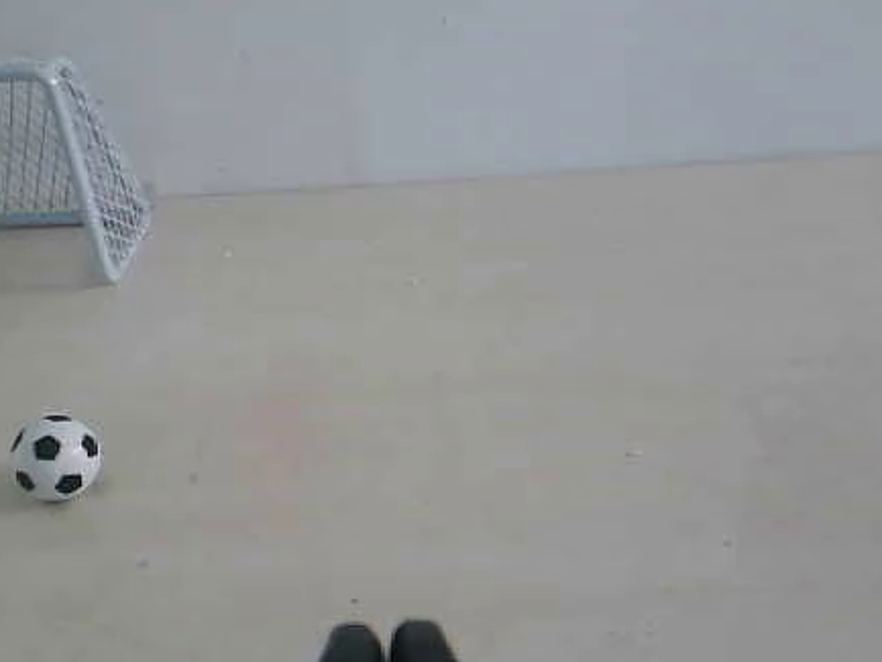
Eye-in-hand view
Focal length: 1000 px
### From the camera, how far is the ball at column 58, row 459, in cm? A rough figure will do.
40 cm.

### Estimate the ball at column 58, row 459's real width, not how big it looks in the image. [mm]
35 mm.

